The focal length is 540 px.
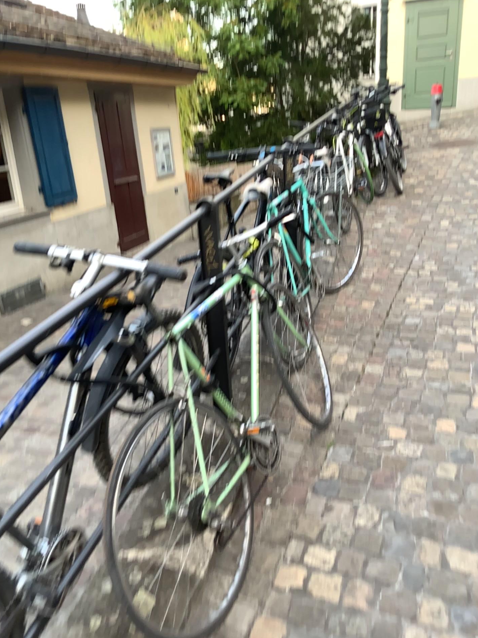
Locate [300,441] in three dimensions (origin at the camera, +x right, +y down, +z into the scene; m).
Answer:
(0.27, 0.53, 2.33)

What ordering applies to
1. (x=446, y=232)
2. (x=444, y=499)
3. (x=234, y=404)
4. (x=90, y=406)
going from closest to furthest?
(x=90, y=406) → (x=444, y=499) → (x=234, y=404) → (x=446, y=232)

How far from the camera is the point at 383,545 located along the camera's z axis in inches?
69.6

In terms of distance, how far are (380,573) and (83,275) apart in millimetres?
1278

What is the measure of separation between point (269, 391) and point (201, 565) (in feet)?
3.16

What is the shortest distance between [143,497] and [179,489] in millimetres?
336

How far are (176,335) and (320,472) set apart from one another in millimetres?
882

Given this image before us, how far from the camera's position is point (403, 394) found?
2560mm

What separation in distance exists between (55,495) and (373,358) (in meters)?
1.91

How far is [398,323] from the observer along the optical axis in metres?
3.23

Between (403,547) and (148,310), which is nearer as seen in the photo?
(148,310)

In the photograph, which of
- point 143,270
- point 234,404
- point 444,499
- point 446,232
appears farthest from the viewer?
point 446,232

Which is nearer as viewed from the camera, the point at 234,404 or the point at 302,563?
the point at 302,563

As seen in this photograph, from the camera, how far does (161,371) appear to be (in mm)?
1853

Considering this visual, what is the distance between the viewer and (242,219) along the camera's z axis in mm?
2588

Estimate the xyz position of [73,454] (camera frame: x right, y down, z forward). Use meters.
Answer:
(-0.44, 0.36, 1.42)

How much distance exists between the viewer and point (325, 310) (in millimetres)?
3463

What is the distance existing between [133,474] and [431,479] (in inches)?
43.8

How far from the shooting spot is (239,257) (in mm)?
2322

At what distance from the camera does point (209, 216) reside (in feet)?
6.81

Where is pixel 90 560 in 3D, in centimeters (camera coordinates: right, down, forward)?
(-49, 79, 176)

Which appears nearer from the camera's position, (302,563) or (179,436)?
(302,563)

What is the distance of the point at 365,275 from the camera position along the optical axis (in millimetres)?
3995
